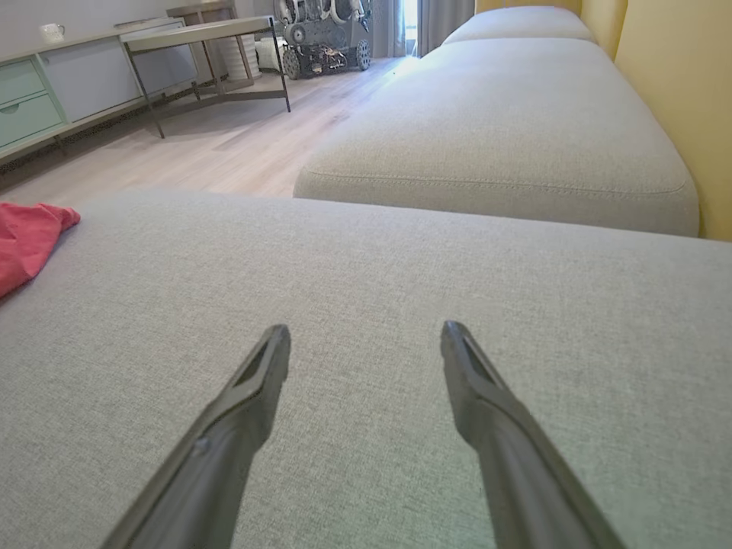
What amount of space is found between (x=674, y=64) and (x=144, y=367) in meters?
0.917

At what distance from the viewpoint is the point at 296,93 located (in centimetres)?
266.1

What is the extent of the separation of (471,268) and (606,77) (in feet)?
2.631

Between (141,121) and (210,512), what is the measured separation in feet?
9.923

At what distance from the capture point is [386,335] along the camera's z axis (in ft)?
0.721

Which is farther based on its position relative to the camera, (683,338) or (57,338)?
(57,338)

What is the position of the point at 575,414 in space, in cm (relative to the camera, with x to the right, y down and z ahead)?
(9.7, 6.5, 16.9)

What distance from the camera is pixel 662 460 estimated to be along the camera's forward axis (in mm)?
148

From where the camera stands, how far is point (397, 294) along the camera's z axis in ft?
0.822

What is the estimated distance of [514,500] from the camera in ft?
0.197

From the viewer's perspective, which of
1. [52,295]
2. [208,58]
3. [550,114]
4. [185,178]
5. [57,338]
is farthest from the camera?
[208,58]

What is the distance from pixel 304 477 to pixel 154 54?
2882mm

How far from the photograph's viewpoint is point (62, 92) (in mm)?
1885

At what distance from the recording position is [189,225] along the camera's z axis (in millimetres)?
382

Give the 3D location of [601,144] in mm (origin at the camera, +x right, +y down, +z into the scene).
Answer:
(313, -173, 512)

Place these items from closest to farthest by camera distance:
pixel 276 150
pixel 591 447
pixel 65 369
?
pixel 591 447, pixel 65 369, pixel 276 150

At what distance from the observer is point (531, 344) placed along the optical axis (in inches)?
8.07

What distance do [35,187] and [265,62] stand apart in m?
2.314

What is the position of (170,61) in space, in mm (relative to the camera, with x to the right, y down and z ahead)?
(-1246, -1356, 2434)

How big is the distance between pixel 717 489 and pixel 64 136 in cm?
301.1

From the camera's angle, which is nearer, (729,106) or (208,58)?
(729,106)

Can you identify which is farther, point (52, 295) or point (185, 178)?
point (185, 178)

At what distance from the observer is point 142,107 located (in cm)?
259.3
